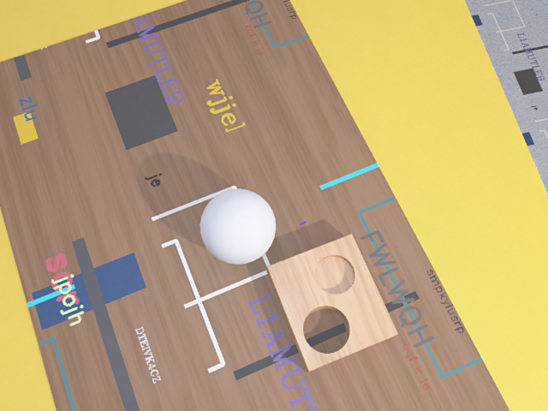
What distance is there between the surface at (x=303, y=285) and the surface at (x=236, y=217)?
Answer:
Around 9 centimetres.
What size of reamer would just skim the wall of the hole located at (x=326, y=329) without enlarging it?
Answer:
Around 4 centimetres.
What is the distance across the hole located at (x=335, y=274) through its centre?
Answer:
Around 4 centimetres.
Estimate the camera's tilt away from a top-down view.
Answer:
Around 19°.
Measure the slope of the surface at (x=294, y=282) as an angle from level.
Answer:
Around 0°.
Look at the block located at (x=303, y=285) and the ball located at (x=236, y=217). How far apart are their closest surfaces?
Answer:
Around 1 centimetre.
